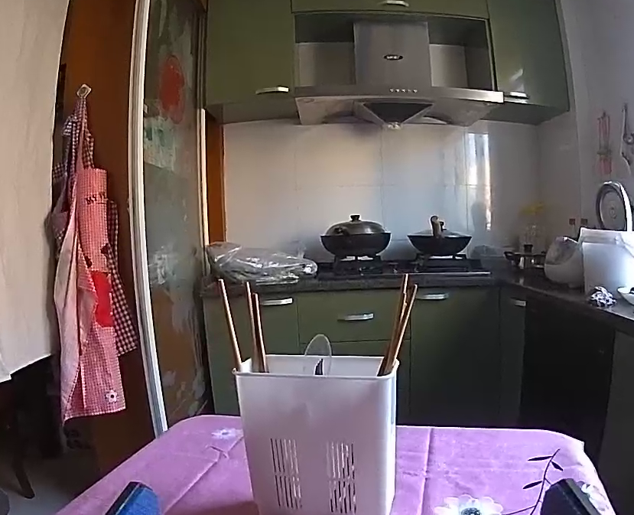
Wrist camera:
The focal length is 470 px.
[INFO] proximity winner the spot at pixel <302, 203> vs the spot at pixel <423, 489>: The spot at pixel <423, 489>
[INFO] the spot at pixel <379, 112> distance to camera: 2.19 meters
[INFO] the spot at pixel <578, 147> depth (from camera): 2.00 meters
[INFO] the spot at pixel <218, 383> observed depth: 1.99 meters
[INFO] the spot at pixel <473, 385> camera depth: 1.95 meters
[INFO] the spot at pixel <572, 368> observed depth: 1.26 meters
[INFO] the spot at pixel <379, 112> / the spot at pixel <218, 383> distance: 1.46 meters
